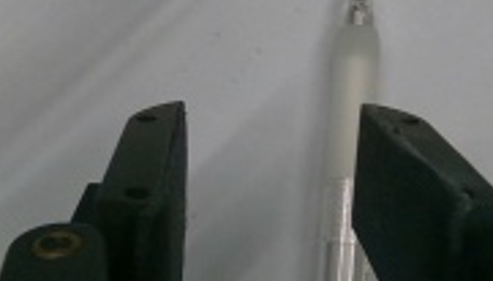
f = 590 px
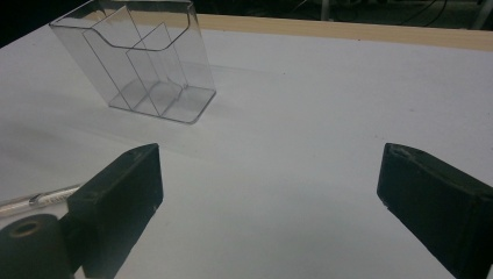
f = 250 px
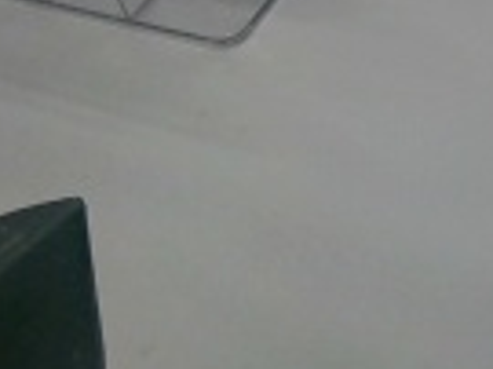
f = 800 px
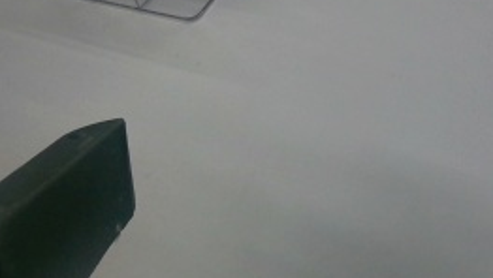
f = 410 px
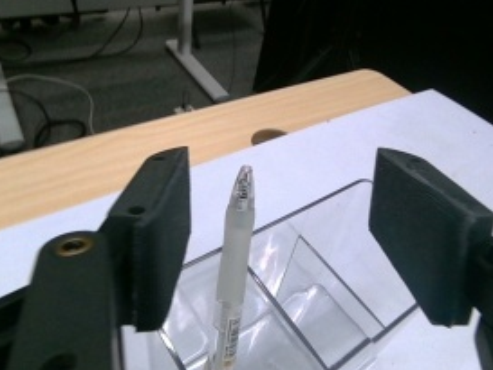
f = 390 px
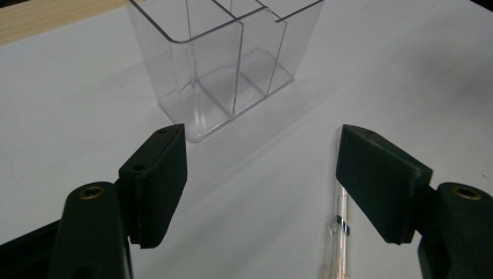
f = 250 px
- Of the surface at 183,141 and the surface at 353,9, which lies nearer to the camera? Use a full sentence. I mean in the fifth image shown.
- Measured from the camera, the closer of the surface at 183,141 and the surface at 353,9 is the surface at 183,141.
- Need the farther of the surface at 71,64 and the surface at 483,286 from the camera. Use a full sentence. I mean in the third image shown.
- Given the surface at 71,64 and the surface at 483,286, the farther one from the lens is the surface at 71,64.
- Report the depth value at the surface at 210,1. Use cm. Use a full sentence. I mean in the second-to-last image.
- Looking through the camera, the surface at 210,1 is about 218.4 cm away.
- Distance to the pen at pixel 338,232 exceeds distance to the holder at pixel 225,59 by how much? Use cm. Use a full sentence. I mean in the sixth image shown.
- Behind the holder at pixel 225,59, at a greater camera distance, sits the pen at pixel 338,232, by 2.8 cm.
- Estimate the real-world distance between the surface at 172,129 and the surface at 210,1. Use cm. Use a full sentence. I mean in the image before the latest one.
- The Euclidean distance from the surface at 172,129 to the surface at 210,1 measures 203.8 cm.
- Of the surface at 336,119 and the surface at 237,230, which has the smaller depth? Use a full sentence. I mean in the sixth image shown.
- Looking at the surface at 336,119 and the surface at 237,230, what sits nearer the lens is the surface at 237,230.
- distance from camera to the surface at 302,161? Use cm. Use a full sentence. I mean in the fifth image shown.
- Looking through the camera, the surface at 302,161 is about 36.2 cm away.
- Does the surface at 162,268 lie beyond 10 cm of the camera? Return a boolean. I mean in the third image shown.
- true
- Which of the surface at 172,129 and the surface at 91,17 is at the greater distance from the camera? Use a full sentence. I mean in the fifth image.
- Depth comparison of the surface at 172,129 and the surface at 91,17: the farther is the surface at 91,17.
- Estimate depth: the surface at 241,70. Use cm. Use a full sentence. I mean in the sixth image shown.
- In camera coordinates, the surface at 241,70 has a depth of 17.6 cm.
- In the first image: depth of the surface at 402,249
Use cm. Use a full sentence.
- Relative to the camera, the surface at 402,249 sits at a depth of 8.7 cm.
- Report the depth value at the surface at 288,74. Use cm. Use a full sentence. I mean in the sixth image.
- The z-distance from the camera to the surface at 288,74 is 23.8 cm.
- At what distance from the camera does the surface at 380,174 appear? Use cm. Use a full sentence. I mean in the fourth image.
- The depth at the surface at 380,174 is 17.8 cm.
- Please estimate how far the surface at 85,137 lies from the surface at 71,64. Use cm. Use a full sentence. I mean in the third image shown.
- The real-world distance between the surface at 85,137 and the surface at 71,64 is approximately 3.6 cm.
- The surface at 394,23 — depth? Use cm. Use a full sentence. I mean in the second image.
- The distance between the camera and the surface at 394,23 comes out to 160.2 cm.
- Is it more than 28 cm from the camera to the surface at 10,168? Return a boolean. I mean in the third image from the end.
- false
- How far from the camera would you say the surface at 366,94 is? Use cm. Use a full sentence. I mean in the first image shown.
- The surface at 366,94 lies at roughly 15.1 cm from the camera.
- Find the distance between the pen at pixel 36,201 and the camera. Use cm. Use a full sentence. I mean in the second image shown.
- The pen at pixel 36,201 has a depth from the camera of 21.8 cm.
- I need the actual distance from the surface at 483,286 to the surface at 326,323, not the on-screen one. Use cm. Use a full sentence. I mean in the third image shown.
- Between the surface at 483,286 and the surface at 326,323, the distance is 3.9 cm.
